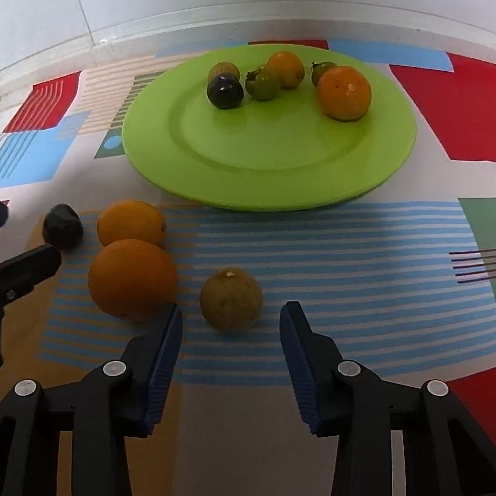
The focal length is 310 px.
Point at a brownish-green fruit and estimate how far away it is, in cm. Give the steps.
Pixel: (231, 298)
Edge pixels: (231, 267), (231, 332)
Apparent span = 332 - 267 = 65 px
Actual span ≈ 2.8 cm
Depth = focal length * actual span / apparent span = 310 * 2.8 / 65 = 13.4 cm
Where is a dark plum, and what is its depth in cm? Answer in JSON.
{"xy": [224, 92], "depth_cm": 21.8}
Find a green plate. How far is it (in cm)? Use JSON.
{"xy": [267, 162], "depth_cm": 19.2}
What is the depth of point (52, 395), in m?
0.065
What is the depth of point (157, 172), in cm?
18.1
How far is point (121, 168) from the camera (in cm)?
21.6
